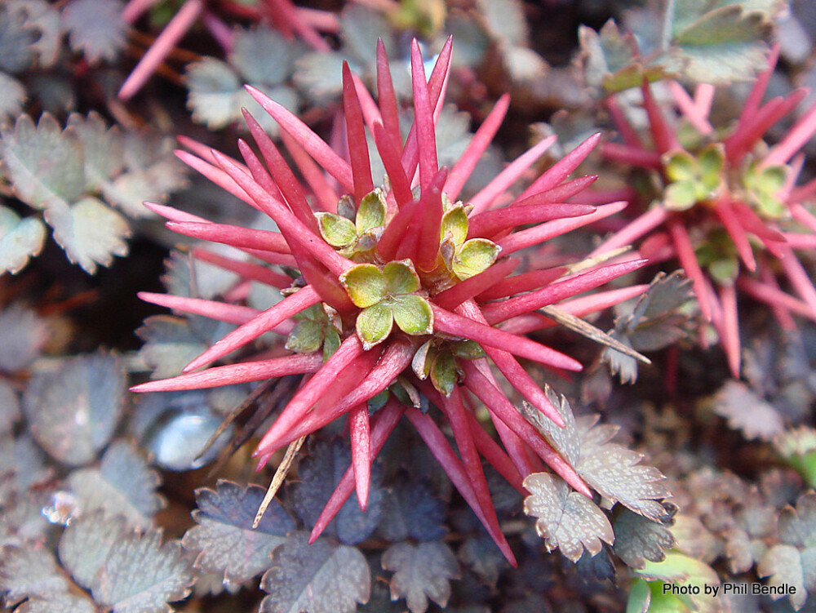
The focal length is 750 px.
width across the spiky red flower head located at (400, 285)	2 cm.
sensor-to-cluster of small leaves located at (600, 474) distance	4 cm.
the small leaflet located at (602, 459) camera depth	4 cm.
the spiky red flower head located at (400, 285) z-depth	3 cm.
